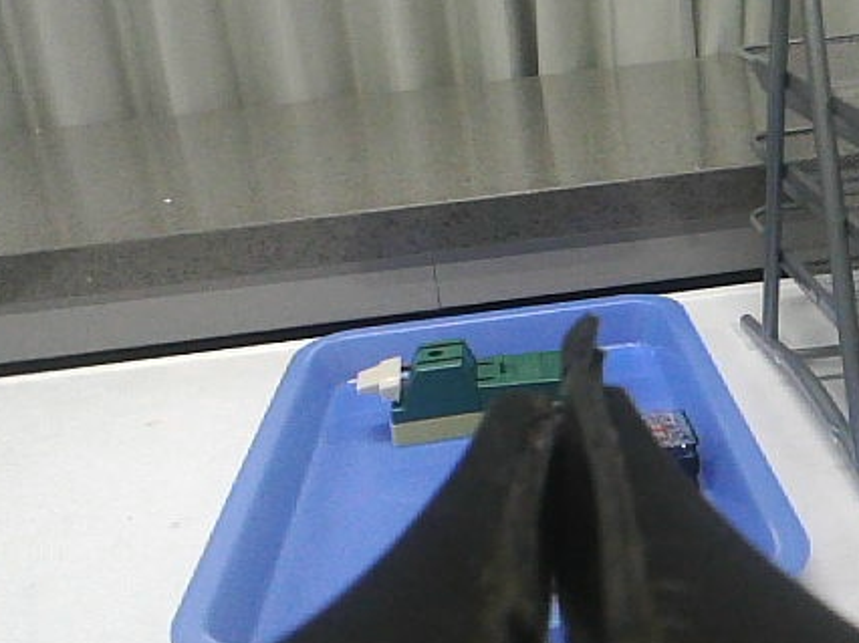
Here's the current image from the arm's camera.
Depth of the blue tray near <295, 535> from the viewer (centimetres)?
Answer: 48.6 cm
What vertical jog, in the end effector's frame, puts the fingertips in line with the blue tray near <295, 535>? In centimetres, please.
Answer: 23.7 cm down
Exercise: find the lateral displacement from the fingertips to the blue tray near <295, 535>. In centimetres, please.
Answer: 12.2 cm to the left
